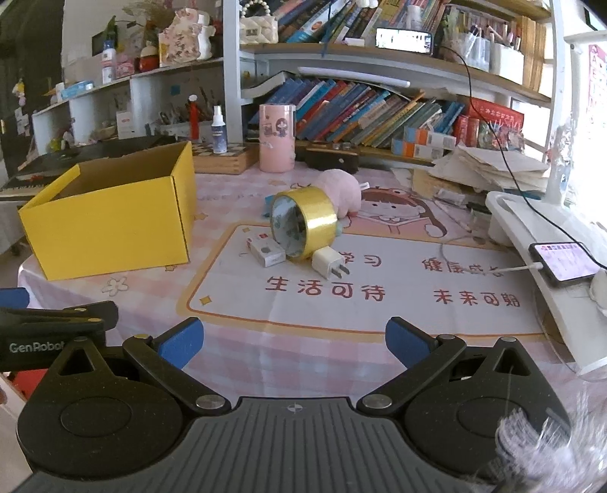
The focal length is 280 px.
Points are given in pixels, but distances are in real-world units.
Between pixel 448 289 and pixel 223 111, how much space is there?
922 millimetres

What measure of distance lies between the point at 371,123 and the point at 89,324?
81.8 centimetres

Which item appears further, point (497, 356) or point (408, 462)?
point (497, 356)

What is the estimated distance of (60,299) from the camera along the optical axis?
315 mm

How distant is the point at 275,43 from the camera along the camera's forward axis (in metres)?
0.593

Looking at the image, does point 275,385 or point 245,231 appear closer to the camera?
point 275,385

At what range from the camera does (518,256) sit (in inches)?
14.77

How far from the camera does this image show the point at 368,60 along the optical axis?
26.05 inches

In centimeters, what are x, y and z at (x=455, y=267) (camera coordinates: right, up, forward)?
(22.8, -2.2, 35.2)

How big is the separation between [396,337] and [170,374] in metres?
0.089

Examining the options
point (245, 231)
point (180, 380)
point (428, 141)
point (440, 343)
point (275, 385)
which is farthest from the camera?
point (428, 141)

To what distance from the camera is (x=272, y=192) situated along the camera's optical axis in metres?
0.554

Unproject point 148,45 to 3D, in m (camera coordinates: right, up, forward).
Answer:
(-0.484, 0.692, 0.666)

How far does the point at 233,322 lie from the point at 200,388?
0.720 feet

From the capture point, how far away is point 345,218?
0.463 metres

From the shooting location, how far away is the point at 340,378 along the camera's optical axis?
0.248m

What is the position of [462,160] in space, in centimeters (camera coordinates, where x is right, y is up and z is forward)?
(42.7, 23.1, 59.8)

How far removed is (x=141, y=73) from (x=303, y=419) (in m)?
1.060

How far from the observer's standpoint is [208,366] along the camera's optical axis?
0.285 metres

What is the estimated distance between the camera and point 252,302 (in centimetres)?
29.8

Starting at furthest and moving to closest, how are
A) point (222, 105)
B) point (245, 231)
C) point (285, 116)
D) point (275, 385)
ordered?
1. point (222, 105)
2. point (285, 116)
3. point (245, 231)
4. point (275, 385)

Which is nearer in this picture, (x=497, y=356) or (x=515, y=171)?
(x=497, y=356)

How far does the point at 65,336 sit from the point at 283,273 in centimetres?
26.9
